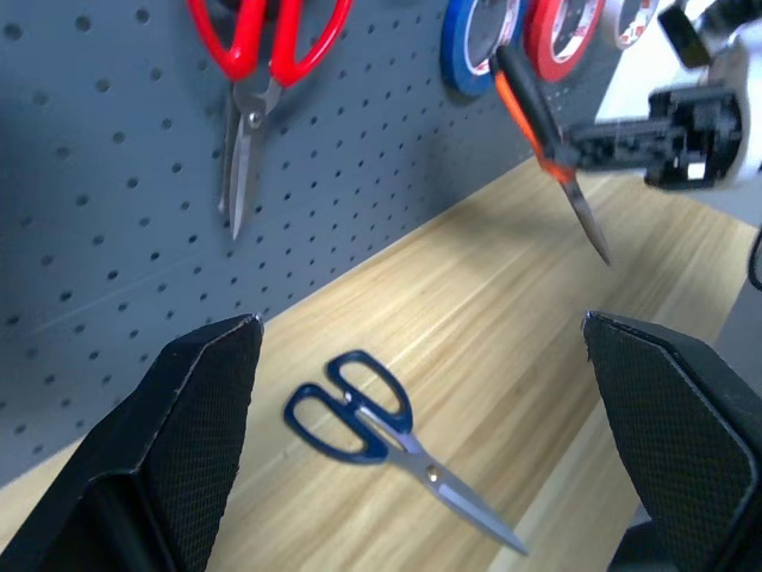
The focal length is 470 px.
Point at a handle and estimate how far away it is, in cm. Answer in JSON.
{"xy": [374, 453], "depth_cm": 29.6}
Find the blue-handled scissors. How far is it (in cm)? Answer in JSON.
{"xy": [358, 410], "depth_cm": 31.8}
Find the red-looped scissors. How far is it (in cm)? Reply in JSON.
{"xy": [236, 60], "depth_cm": 20.3}
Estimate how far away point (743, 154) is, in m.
0.235
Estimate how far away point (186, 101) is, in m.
0.225
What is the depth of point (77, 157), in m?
0.206
